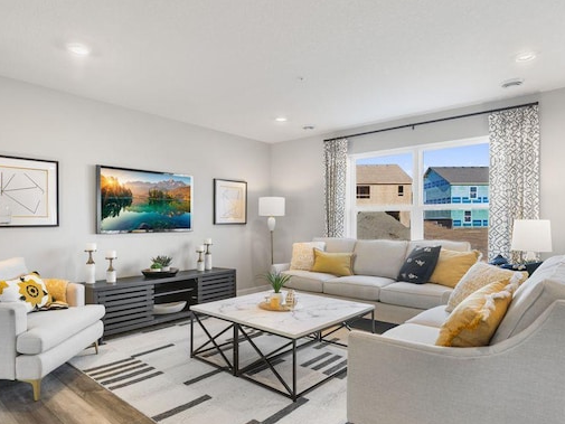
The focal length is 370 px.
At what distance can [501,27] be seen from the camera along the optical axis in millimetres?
2626

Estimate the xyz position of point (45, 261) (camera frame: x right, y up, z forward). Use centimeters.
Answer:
(-236, -49, 347)

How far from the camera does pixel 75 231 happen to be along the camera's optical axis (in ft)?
12.2

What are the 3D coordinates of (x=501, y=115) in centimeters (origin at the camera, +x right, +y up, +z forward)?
(235, 103, 415)

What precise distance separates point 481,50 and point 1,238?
4.38m

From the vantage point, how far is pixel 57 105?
3.59 m

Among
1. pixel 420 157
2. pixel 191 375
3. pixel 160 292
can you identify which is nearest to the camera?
pixel 191 375

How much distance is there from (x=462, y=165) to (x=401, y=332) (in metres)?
3.06

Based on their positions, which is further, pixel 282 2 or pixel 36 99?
pixel 36 99

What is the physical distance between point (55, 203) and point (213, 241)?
7.04 ft

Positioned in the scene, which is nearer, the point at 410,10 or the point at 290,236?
the point at 410,10

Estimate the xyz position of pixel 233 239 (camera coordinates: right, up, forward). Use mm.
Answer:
(-751, -424, 5468)

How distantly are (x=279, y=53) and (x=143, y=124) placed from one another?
2.22 m

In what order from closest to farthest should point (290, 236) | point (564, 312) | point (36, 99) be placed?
1. point (564, 312)
2. point (36, 99)
3. point (290, 236)

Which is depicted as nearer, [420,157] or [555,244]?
[555,244]

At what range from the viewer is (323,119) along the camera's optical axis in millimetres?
4829

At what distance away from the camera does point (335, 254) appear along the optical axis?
470 cm

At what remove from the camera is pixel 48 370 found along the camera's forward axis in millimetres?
2308

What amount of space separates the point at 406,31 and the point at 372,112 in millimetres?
1967

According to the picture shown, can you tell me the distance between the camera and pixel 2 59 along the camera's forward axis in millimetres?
2876

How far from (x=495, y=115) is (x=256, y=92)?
103 inches

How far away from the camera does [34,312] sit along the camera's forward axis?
2717mm

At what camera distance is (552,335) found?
4.75 ft
